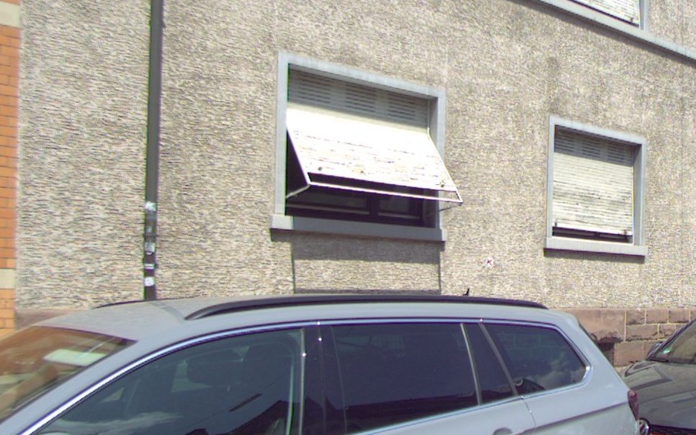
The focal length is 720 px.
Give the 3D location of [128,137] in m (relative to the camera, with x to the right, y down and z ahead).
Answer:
(-1.81, -0.63, 6.58)

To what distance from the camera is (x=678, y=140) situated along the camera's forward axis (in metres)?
10.3

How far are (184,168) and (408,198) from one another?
2.76 metres

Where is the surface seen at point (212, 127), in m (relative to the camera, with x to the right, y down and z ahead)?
(-1.18, -0.76, 6.91)

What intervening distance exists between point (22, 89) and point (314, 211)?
8.81ft

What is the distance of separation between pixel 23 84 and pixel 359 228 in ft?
10.1

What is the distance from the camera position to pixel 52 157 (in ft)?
20.6

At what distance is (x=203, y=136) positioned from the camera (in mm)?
6866

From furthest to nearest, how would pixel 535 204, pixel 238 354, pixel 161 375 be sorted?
pixel 535 204 > pixel 161 375 > pixel 238 354

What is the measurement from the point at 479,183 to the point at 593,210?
2144 mm

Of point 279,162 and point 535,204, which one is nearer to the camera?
point 279,162

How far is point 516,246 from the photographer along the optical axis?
8.65 metres

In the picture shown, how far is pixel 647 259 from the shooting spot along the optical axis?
988 centimetres

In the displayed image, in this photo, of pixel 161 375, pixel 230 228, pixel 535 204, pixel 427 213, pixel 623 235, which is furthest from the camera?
pixel 623 235

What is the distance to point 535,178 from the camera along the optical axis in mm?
8872

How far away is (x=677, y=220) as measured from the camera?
33.7 feet

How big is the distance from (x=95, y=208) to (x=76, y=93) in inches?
35.0

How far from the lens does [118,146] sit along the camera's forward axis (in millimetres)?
6523

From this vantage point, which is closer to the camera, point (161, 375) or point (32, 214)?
point (161, 375)

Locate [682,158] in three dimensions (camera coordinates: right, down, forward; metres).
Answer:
(5.07, -0.90, 10.36)

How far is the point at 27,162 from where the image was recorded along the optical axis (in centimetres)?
618

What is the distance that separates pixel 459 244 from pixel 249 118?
270 cm

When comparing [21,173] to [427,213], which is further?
[427,213]
